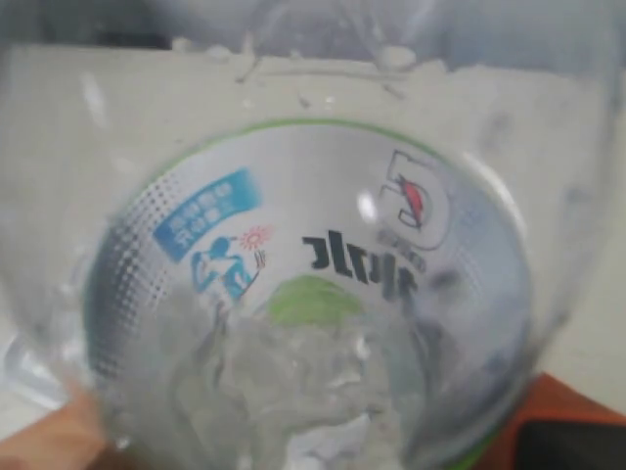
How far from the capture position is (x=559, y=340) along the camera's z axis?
13.74 inches

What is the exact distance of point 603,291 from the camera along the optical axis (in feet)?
1.200

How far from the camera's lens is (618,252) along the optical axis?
384 mm

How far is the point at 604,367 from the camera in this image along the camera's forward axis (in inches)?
12.99

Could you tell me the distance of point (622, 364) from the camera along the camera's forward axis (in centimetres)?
32.9

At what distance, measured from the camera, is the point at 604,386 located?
1.057 feet
